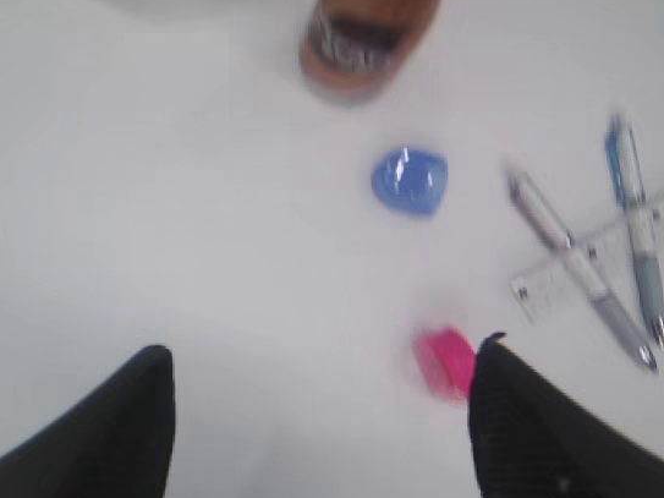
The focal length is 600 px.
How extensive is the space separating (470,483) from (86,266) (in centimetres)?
22.7

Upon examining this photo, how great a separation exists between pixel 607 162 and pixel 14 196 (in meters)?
0.335

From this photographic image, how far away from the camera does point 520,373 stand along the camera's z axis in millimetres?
106

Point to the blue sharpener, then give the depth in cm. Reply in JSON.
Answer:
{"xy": [410, 181], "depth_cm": 32.6}

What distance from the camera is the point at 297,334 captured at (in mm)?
316

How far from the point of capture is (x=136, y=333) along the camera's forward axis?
0.299m

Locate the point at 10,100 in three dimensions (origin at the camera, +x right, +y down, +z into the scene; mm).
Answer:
(-167, -77, 307)

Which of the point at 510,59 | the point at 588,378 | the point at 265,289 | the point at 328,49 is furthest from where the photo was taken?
the point at 510,59

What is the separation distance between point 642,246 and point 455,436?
155mm

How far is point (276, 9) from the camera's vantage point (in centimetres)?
34.8

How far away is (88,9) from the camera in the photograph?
1.067 feet

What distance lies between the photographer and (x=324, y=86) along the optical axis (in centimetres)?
32.5

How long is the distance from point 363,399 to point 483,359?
213 millimetres

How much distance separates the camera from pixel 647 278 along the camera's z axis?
1.166 feet

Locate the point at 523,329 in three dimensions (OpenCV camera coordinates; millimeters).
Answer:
(107, 45, 342)

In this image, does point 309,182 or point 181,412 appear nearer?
point 181,412

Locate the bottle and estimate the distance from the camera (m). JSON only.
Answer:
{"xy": [368, 23], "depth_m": 0.262}

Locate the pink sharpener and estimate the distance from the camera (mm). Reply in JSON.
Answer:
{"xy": [443, 362], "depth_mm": 294}

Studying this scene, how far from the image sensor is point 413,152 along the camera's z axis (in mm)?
329

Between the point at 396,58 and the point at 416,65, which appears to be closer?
the point at 396,58
